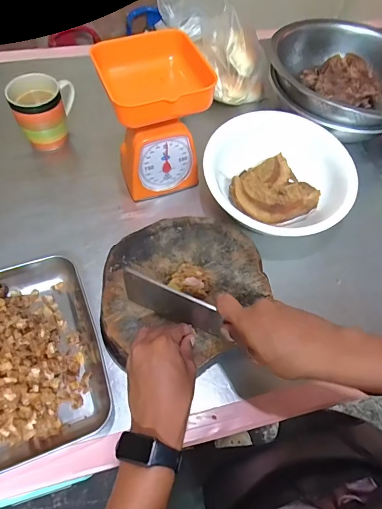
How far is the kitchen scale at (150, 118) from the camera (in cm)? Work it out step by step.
Edge pixels: (144, 33), (186, 189)
Physical span ≈ 26.7 cm
Span in pixels = √((186 - 144)² + (189 - 33)²) = 162 px
Focal length ≈ 360 px
Depth = focal length × physical span / span in pixels = 360 × 26.7 / 162 = 59.3 cm
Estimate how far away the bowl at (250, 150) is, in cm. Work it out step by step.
Edge pixels: (203, 173), (357, 173)
Physical span ≈ 26.2 cm
Span in pixels = 357 - 203 = 154 px
Depth = focal length × physical span / span in pixels = 360 × 26.2 / 154 = 61.2 cm
